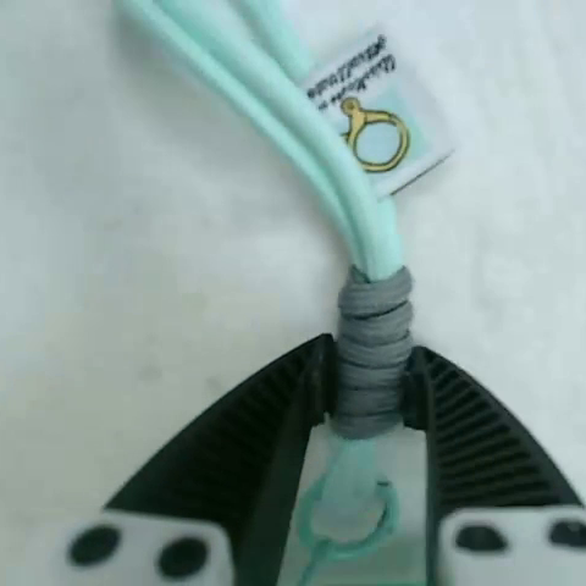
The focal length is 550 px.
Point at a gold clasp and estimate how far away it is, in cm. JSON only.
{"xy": [376, 128], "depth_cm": 12.8}
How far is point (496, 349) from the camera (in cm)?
14.0
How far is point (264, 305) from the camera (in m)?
0.135
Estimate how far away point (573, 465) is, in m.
0.142
